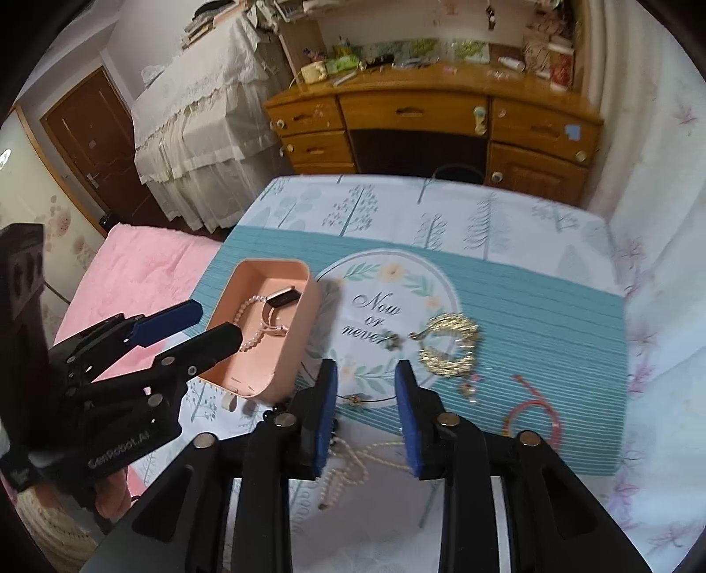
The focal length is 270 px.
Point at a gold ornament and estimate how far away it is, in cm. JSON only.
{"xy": [440, 362], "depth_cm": 26.9}
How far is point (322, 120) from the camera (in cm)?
82.0
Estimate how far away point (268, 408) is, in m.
0.28
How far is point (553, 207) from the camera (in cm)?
34.0
